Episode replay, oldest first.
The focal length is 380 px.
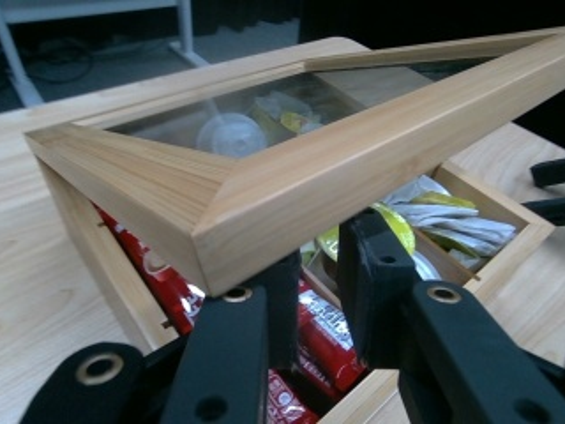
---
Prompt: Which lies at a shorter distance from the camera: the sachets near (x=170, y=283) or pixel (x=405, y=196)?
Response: sachets near (x=170, y=283)

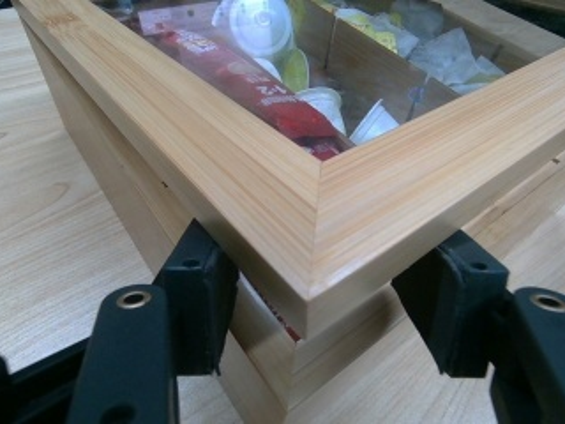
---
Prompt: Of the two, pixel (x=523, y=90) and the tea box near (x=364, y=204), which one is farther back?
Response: pixel (x=523, y=90)

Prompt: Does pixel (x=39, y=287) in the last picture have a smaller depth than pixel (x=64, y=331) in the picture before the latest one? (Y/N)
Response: Y

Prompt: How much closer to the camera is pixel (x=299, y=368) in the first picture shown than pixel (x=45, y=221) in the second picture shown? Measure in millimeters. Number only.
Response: 30

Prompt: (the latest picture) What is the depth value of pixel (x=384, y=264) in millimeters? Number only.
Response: 65

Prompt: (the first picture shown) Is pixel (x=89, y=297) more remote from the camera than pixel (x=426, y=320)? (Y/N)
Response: Y

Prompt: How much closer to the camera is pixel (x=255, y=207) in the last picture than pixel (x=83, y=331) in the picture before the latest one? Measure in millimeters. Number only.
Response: 162

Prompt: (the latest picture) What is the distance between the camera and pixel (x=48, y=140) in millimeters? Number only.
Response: 238

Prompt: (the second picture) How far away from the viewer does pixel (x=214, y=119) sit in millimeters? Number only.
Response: 87

